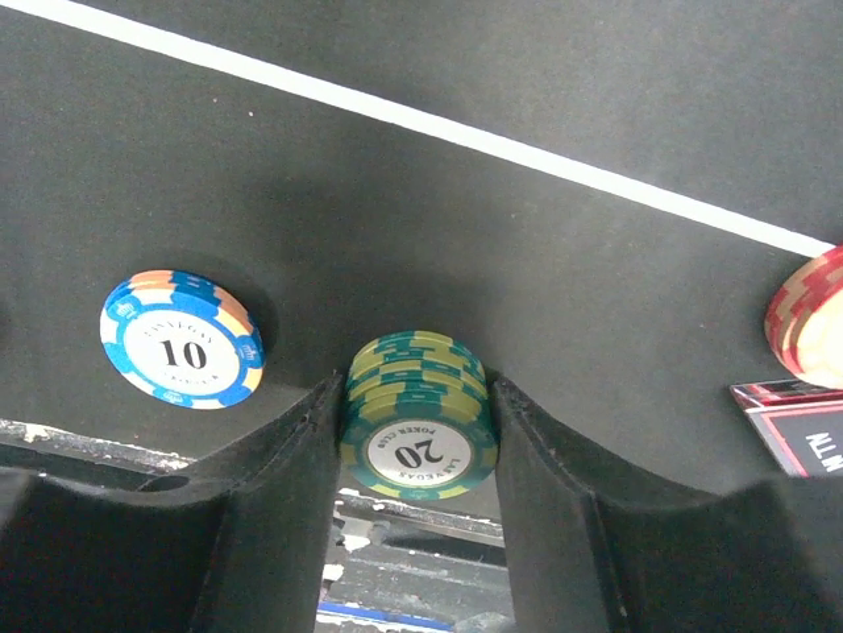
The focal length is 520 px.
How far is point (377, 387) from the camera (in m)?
0.126
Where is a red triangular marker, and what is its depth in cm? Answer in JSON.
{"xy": [797, 422], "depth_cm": 14.5}
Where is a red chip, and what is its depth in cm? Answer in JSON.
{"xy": [810, 317], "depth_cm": 11.6}
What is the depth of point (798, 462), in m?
0.156
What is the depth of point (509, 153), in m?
0.108
